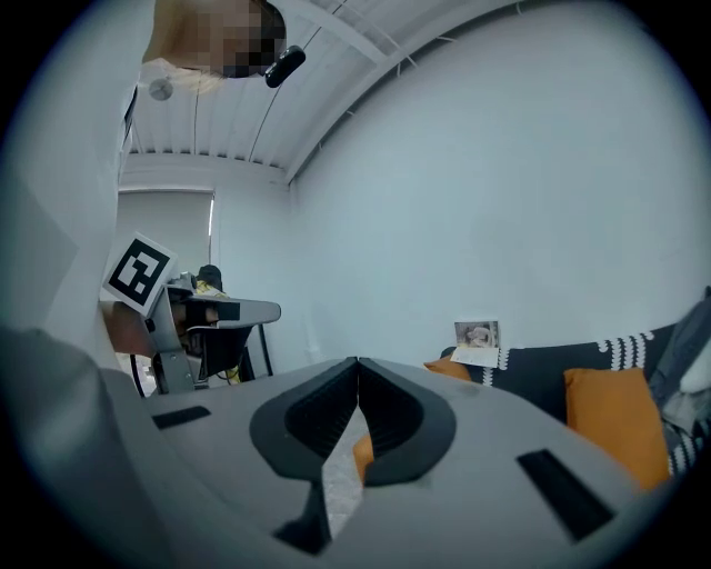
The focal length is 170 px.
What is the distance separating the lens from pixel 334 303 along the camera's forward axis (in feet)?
5.096

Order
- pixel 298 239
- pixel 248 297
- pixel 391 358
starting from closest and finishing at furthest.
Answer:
pixel 391 358, pixel 248 297, pixel 298 239

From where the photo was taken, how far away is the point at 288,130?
1.410 m

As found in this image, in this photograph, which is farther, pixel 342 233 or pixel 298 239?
pixel 298 239

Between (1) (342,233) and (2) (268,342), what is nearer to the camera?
(1) (342,233)

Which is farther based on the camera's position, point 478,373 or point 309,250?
point 309,250

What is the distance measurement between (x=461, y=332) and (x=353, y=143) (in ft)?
5.493

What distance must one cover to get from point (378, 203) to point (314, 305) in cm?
124.3

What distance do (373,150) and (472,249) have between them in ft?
3.419

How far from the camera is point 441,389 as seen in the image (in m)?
0.065

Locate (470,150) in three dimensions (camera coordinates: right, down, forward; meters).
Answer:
(0.595, -0.687, 0.650)

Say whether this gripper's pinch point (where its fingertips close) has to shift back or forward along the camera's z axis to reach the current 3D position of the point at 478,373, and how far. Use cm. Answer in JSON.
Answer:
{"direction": "forward", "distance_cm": 50.6}

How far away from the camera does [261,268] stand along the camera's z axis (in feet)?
5.904

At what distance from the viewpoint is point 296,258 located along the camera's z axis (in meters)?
2.077

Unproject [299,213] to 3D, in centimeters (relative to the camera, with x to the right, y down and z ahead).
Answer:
(-74.8, -85.8, 200.4)

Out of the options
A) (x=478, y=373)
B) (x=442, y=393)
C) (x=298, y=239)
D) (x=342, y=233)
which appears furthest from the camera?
(x=298, y=239)

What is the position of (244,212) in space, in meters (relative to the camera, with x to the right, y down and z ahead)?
(-1.366, -0.823, 1.726)

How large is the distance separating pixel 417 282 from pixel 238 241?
1915mm

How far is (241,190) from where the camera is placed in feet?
5.571

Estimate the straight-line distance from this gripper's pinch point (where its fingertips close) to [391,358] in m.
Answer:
1.162

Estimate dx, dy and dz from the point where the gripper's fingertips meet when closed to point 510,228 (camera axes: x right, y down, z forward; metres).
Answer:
(0.698, -0.290, 0.477)

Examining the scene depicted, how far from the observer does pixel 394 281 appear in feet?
3.512

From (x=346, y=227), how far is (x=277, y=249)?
1.060 meters

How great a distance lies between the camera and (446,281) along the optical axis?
2.741ft

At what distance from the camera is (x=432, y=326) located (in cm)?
90.0

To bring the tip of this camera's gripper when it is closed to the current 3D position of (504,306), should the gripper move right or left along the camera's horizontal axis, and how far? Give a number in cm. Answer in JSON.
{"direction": "right", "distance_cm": 68.8}

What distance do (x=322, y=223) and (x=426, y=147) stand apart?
3.760 ft
